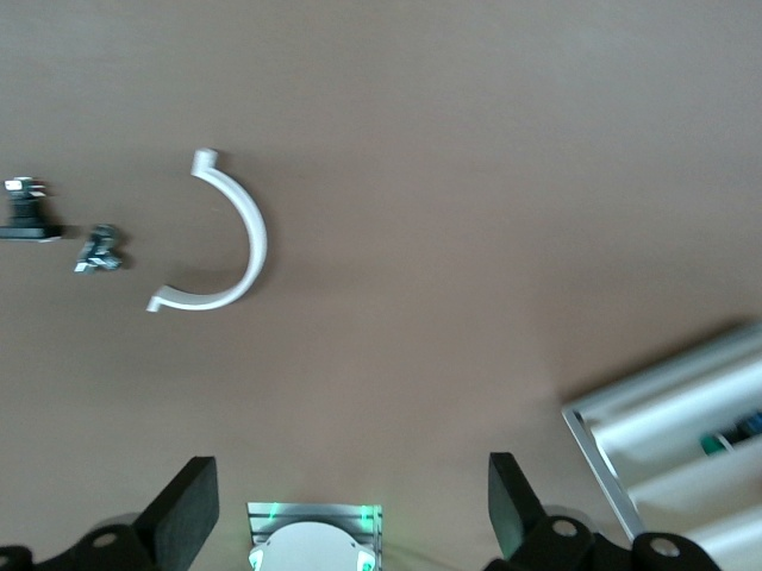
The distance from the fingertips to the white curved clip is 43 cm.
